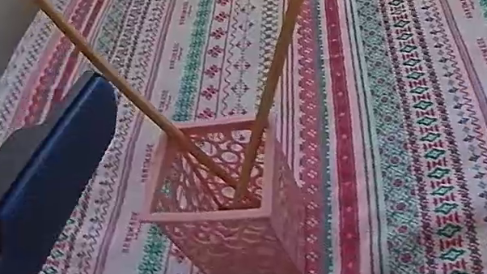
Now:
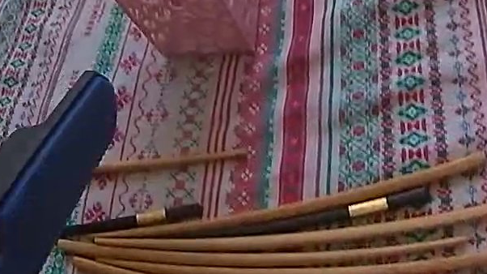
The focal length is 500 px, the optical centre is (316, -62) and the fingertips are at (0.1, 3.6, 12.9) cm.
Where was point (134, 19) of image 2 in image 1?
[182, 248]
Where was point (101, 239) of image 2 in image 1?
out of view
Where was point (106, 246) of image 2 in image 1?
out of view
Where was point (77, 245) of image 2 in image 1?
out of view
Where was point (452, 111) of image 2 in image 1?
out of view
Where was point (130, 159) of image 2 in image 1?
out of view
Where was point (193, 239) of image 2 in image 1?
out of view
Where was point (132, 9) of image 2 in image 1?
[187, 247]
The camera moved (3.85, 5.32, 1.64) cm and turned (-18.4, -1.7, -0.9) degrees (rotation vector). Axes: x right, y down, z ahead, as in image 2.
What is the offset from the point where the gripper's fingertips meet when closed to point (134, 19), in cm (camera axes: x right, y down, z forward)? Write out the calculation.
Same point in image 1: (182, 248)
Lens distortion: too large to triangulate
Estimated depth ≈ 29.2 cm
Right of the camera ≈ -11.2 cm
Down from the camera ≈ 5.0 cm
From the fingertips = (right, down, depth) - fingertips = (-11.2, 5.0, 29.2) - (0.1, 3.6, 12.9) = (-11.3, 1.4, 16.3) cm
Between the fingers? no
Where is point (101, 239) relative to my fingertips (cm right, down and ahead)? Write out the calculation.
Same point in image 1: out of view, so can't triangulate
Estimated depth ≈ 23.4 cm
Right of the camera ≈ -12.6 cm
Down from the camera ≈ 17.6 cm
From the fingertips = (right, down, depth) - fingertips = (-12.6, 17.6, 23.4) - (0.1, 3.6, 12.9) = (-12.7, 14.0, 10.5) cm
Between the fingers? no
